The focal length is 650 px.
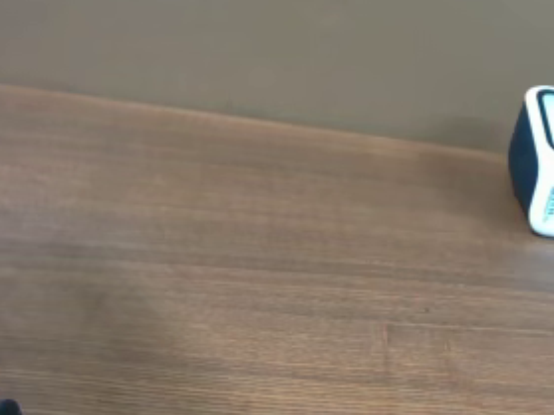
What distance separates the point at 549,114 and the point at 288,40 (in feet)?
0.798

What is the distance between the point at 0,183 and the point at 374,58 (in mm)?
335

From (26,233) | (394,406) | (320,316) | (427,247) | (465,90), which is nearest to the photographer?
(394,406)

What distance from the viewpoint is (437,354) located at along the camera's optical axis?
36.7 cm

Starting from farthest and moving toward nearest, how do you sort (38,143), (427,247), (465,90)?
(465,90), (38,143), (427,247)

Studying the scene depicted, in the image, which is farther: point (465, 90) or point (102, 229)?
point (465, 90)

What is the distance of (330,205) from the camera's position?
1.644 feet

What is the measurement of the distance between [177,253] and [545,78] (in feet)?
1.316

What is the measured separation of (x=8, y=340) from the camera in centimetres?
34.6

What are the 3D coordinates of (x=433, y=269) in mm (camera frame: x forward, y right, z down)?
(441, 110, 43)

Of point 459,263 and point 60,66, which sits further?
point 60,66

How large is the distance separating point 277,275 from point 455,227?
0.528ft

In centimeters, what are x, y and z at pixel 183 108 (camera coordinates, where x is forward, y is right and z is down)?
(63.3, -8.7, -9.5)

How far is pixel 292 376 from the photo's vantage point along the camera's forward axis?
1.124ft

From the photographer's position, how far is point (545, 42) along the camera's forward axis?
58.5 centimetres

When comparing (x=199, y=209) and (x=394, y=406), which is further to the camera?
(x=199, y=209)

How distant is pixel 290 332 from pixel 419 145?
31.1 centimetres

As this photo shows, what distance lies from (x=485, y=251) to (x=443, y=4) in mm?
242

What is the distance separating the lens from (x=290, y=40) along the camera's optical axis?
60.0cm

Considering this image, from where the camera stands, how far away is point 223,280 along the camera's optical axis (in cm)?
40.6

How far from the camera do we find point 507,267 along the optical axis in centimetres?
45.4

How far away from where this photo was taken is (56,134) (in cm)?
54.9

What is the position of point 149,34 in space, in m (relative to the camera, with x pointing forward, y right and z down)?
(0.604, -0.113, -0.157)
